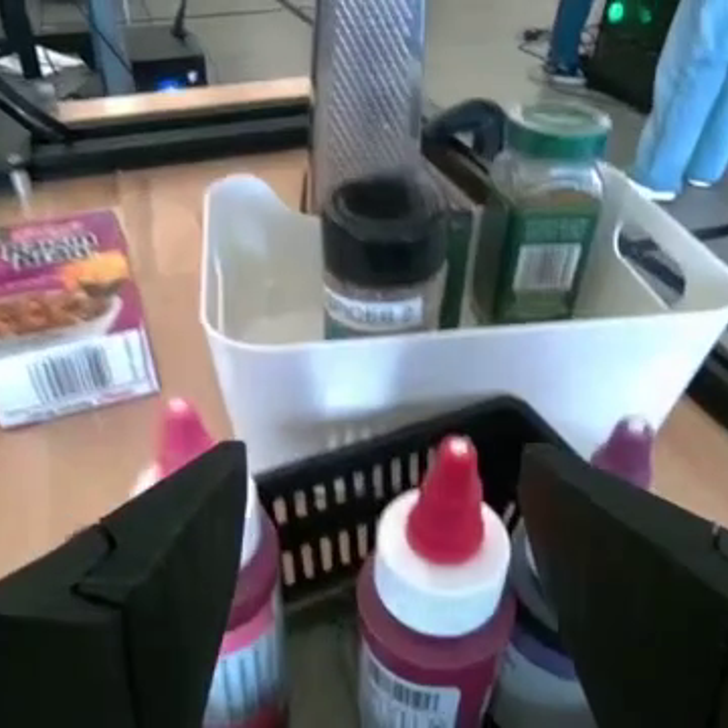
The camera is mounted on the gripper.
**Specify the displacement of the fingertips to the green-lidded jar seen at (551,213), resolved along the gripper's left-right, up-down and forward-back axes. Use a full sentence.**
The fingertips will meet the green-lidded jar seen at (551,213) after a gripper-frame move of 88 mm right, 14 mm up and 200 mm forward.

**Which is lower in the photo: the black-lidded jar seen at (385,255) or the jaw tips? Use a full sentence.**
The jaw tips are lower in the photo.

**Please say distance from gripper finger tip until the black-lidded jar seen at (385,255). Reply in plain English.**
Distance from the fingertips to the black-lidded jar seen at (385,255): 118 mm.

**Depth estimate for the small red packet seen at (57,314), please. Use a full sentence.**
The distance between the lens and the small red packet seen at (57,314) is 294 mm.

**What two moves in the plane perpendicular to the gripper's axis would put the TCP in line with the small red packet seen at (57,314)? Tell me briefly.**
Move 132 mm left and 29 mm down.

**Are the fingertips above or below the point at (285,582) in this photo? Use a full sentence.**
The fingertips appear above the point at (285,582) in the photo.

